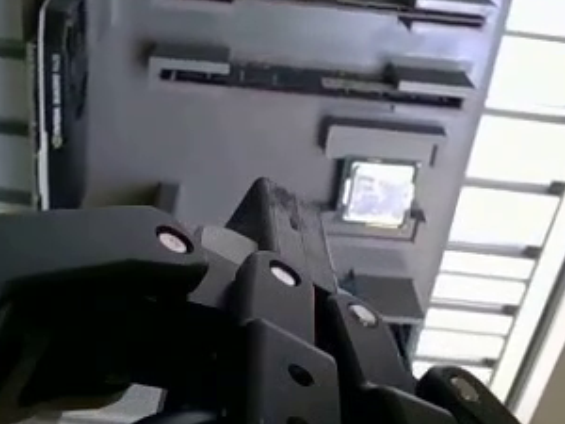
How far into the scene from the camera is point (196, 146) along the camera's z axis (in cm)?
36.4

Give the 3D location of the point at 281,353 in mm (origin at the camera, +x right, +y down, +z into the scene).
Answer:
(0, 18, 94)

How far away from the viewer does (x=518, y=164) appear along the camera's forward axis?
0.39 m

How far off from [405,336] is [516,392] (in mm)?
127

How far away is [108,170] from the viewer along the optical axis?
368mm

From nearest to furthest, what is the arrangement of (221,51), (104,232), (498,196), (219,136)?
(104,232)
(221,51)
(219,136)
(498,196)

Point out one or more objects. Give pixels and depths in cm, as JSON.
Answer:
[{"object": "ram", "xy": [304, 80], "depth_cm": 34.5}]

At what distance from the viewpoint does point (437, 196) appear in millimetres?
384

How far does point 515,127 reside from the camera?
1.237 feet

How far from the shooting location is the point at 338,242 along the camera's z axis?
384 millimetres

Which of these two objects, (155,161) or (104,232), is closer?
(104,232)

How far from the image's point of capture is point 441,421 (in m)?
0.10

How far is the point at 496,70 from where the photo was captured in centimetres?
36.1

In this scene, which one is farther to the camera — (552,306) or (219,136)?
(552,306)

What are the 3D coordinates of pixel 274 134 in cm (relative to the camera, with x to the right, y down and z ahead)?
(-0.4, -3.7, 36.3)

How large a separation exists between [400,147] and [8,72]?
0.19 metres

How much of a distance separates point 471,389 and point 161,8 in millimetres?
258

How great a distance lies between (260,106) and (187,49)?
0.145 ft
